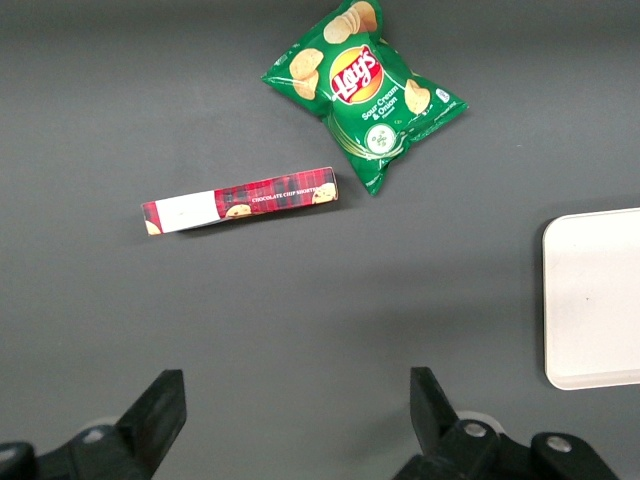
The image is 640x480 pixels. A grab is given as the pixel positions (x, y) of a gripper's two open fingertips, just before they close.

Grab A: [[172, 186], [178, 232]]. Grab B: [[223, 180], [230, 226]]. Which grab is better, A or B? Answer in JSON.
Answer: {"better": "B", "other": "off_balance"}

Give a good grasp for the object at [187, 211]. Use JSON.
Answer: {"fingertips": [[238, 177], [247, 221]]}

